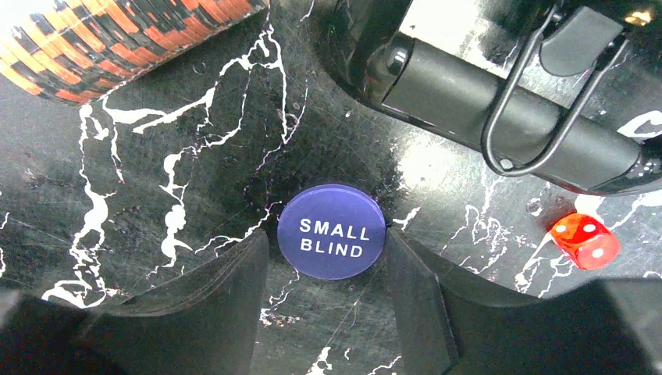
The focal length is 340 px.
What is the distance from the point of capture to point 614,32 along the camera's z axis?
0.302 feet

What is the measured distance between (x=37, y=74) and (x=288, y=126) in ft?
0.24

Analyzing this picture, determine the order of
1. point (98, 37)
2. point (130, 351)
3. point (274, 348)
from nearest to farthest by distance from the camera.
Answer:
point (130, 351) → point (98, 37) → point (274, 348)

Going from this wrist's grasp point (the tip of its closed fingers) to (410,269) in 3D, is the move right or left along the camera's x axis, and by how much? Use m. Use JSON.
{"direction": "right", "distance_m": 0.032}

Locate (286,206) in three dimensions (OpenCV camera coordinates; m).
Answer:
(-0.019, 0.007, 0.143)

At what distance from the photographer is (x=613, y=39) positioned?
9.4 cm

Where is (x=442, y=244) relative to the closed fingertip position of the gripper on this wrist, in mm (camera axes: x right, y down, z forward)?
(59, 7, 6)

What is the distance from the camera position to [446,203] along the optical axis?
0.15m

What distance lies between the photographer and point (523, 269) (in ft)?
0.54

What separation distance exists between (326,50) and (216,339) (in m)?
0.10

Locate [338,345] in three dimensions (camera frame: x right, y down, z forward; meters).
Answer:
(0.004, 0.084, 0.184)

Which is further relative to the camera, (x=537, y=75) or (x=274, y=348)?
(x=274, y=348)

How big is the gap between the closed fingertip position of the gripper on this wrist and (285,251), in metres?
0.01

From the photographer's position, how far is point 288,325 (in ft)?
0.58

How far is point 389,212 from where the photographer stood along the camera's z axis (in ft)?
0.48

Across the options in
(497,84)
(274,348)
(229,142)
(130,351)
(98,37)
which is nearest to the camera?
(130,351)

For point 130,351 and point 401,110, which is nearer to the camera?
point 130,351

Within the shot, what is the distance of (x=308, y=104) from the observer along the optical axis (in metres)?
0.13

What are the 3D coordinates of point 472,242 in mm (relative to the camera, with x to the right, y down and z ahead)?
(65, 24, 155)

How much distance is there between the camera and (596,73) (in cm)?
10.0

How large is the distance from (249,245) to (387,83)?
2.80 inches

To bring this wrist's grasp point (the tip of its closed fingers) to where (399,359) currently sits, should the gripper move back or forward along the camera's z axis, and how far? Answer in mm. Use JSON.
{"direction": "forward", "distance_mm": 40}

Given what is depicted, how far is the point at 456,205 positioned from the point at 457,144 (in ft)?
0.09

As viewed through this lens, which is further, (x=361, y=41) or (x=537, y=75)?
(x=537, y=75)

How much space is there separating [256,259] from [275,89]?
0.206 feet

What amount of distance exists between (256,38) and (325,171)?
5.5 centimetres

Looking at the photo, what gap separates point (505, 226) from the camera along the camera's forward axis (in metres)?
0.15
